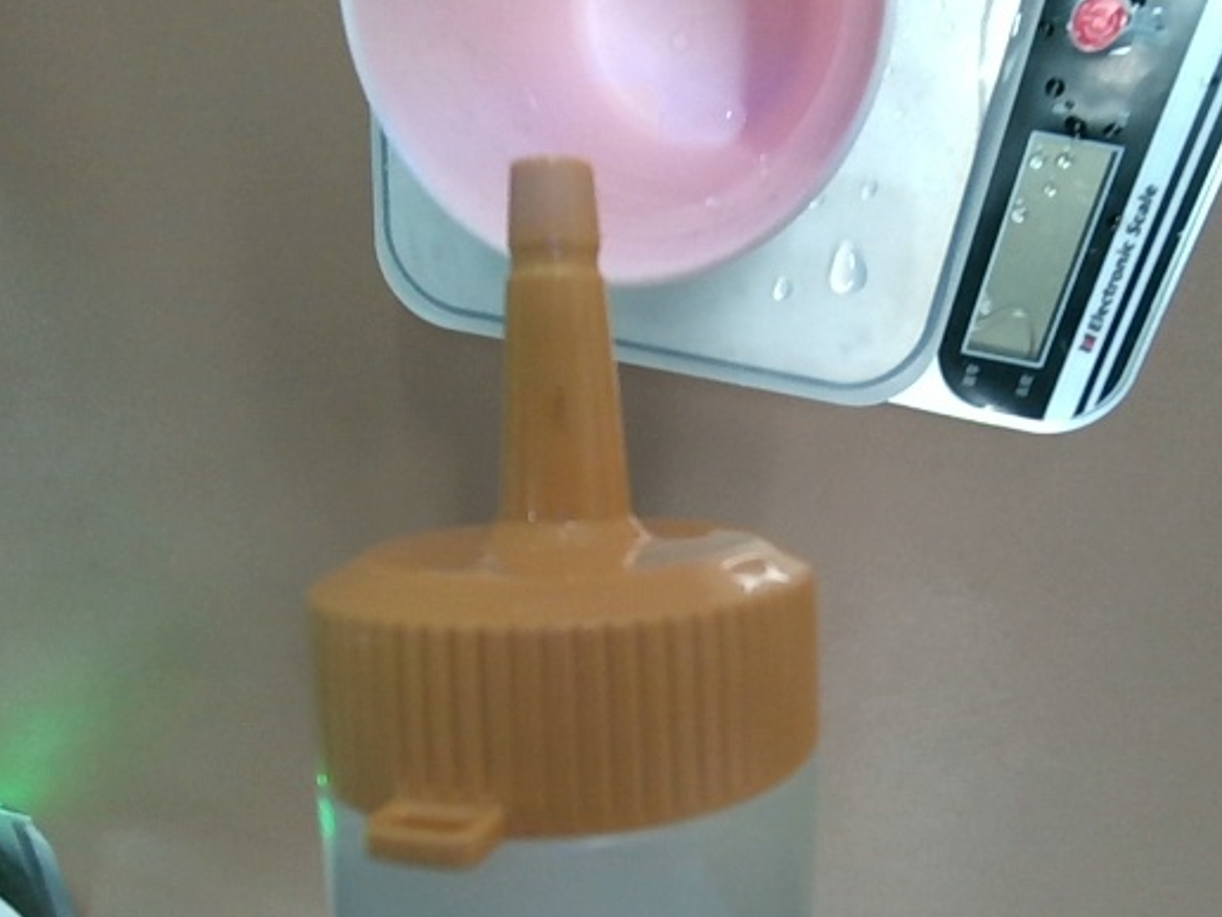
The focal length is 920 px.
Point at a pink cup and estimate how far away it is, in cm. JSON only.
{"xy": [711, 95], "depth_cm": 19.8}
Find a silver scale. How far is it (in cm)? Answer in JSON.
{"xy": [986, 261], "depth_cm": 22.6}
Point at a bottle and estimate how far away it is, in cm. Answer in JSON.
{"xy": [569, 690], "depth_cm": 7.2}
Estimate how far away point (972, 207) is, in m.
0.213
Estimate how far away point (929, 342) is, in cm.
22.5
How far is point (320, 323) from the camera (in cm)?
28.9
